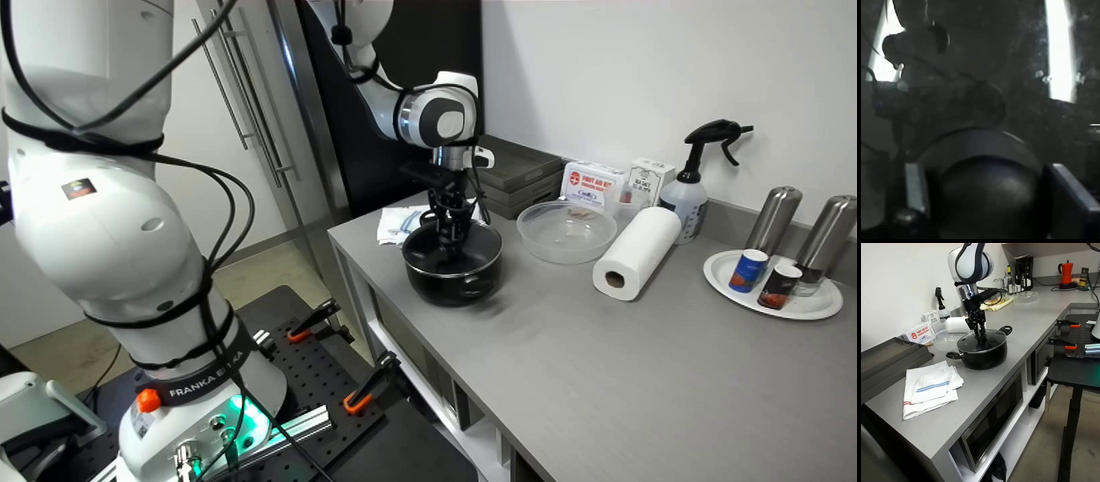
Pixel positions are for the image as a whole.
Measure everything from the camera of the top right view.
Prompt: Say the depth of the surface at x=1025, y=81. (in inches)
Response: 8.0 in

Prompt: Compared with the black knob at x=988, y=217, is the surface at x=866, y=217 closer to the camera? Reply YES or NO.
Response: NO

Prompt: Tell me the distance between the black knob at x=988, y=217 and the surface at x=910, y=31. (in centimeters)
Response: 9.1 cm

